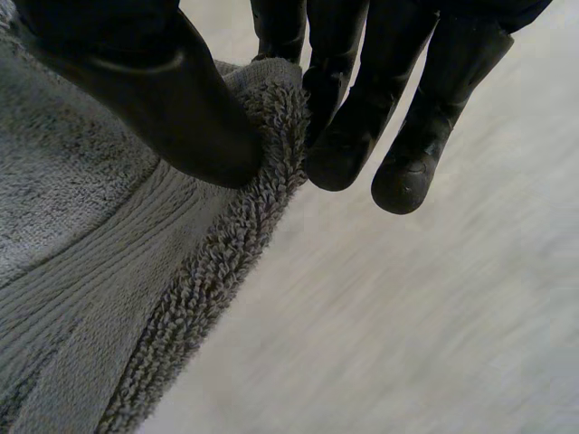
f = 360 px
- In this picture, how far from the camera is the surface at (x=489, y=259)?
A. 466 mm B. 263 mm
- A. 466 mm
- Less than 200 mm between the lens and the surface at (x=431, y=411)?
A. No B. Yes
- A. No
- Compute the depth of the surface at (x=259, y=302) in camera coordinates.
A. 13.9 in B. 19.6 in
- B. 19.6 in
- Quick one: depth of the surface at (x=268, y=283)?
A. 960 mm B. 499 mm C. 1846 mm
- B. 499 mm
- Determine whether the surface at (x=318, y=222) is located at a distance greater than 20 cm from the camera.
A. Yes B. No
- A. Yes
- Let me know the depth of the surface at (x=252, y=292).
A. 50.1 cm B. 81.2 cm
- A. 50.1 cm
